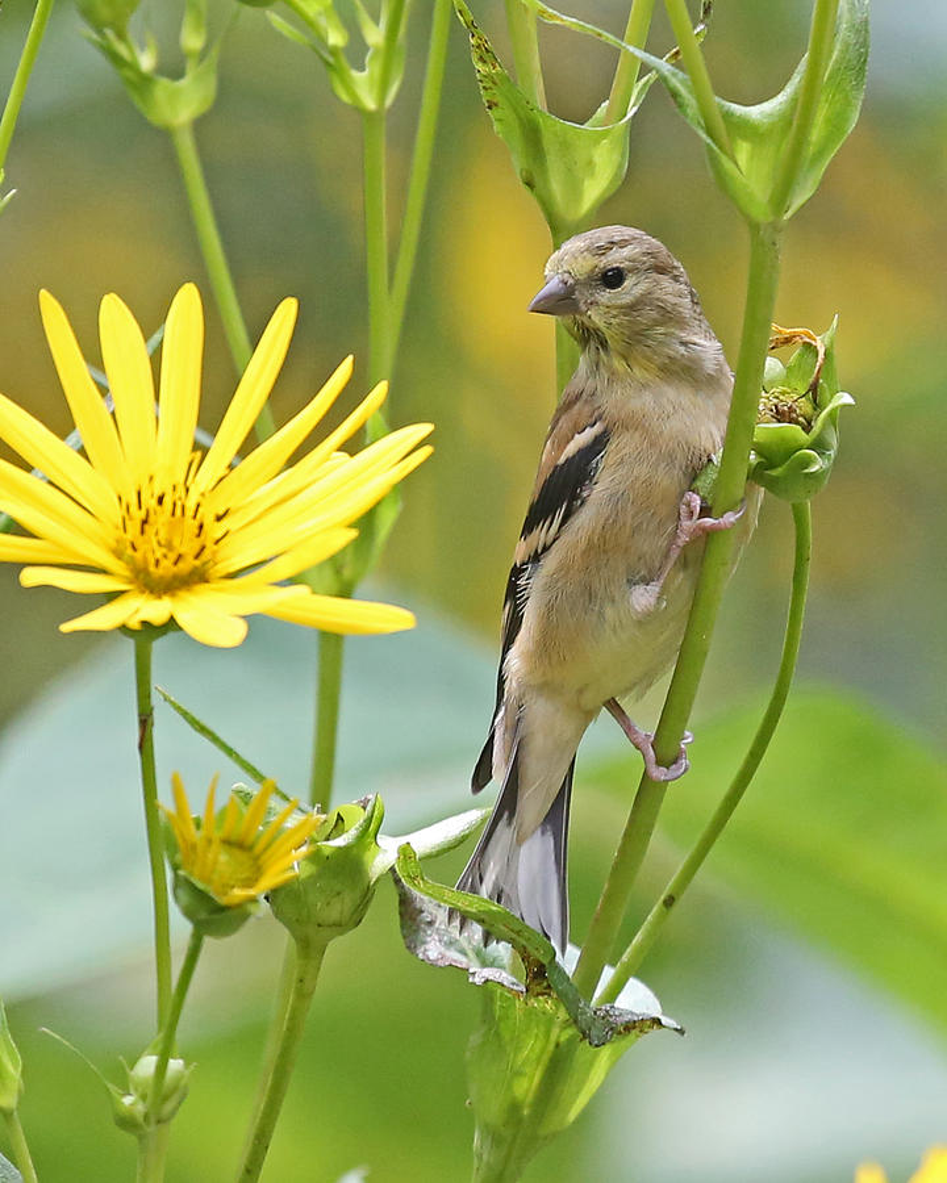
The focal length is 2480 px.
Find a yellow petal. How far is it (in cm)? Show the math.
Location: (309, 515)
Edge pixels: (217, 557), (430, 452)
Size in pixels = sqrt((430 - 217)^2 + (557 - 452)^2) = 237 px
Physical size: about 3.8 cm
Distance from the camera = focal length * physical size / size in pixels = 2480 * 3.8 / 237 = 39.8 cm
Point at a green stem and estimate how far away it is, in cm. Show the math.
Location: (700, 603)
Edge pixels: (589, 993), (779, 230)
Size in pixels = sqrt((779 - 589)^2 + (993 - 230)^2) = 786 px
Physical size: about 13.0 cm
Distance from the camera = focal length * physical size / size in pixels = 2480 * 13.0 / 786 = 41.0 cm
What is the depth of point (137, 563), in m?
0.410
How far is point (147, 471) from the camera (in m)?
0.427
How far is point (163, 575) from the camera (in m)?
0.409
